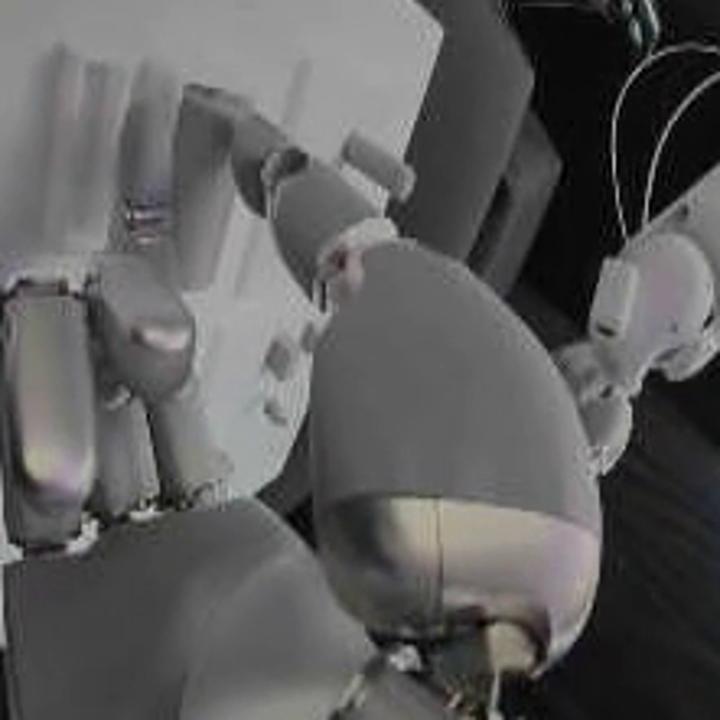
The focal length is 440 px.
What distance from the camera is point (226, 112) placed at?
127 millimetres

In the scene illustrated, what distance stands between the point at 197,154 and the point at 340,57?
11.7 cm

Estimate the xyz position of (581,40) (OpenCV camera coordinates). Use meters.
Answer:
(1.585, -1.550, 2.494)

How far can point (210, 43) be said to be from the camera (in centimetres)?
14.0

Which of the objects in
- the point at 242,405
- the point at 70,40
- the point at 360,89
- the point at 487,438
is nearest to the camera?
the point at 487,438

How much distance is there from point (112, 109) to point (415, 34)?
0.226 meters

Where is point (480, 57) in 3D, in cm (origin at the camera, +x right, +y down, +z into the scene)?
(13.4, -23.2, 39.8)

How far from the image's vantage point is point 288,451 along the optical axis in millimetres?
466

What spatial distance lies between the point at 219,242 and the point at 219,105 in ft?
0.142

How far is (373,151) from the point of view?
236 millimetres

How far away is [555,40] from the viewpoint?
103.52 inches

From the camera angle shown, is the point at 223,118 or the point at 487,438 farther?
the point at 223,118

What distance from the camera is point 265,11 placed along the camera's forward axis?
154mm

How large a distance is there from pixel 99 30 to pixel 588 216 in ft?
10.704

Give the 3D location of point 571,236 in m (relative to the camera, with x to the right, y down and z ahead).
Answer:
(1.514, -0.616, 2.951)

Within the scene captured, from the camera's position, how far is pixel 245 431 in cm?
34.4

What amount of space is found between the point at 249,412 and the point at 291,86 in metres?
0.204

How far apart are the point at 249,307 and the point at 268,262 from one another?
0.029 metres

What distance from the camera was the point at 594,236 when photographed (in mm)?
2846

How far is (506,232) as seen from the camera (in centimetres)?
107.0

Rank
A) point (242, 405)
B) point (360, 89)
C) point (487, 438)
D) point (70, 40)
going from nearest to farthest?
point (487, 438) < point (70, 40) < point (360, 89) < point (242, 405)
